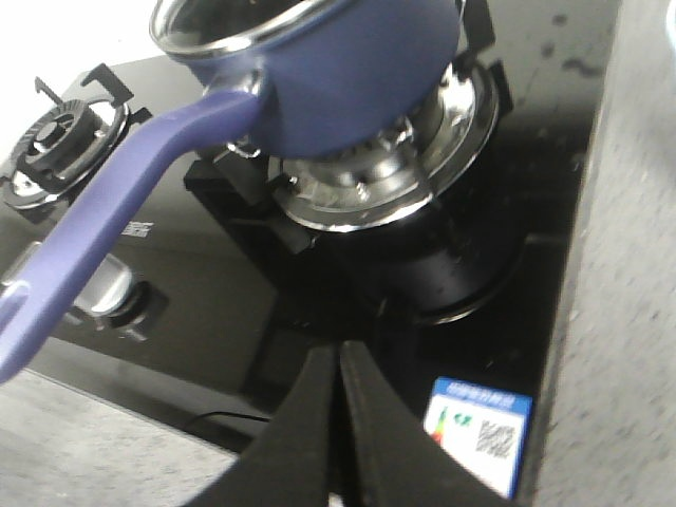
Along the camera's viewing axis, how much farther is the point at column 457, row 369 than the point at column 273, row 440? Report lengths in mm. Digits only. 186
